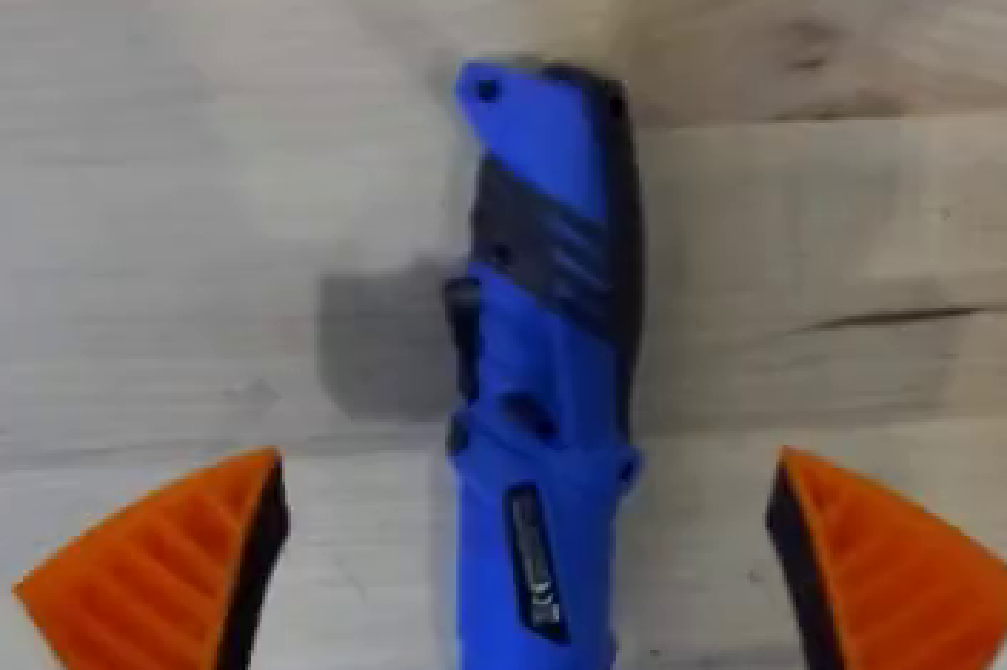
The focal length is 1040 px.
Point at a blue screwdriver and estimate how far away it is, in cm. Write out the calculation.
Position in the image: (537, 451)
Edge pixels: (449, 430), (629, 430)
Span in pixels = 629 - 449 = 180 px
Actual span ≈ 5.4 cm
Distance from the camera = focal length · actual span / span in pixels = 1040 · 5.4 / 180 = 31.2 cm
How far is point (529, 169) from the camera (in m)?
0.283
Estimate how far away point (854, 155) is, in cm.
33.5
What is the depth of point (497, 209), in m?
0.290
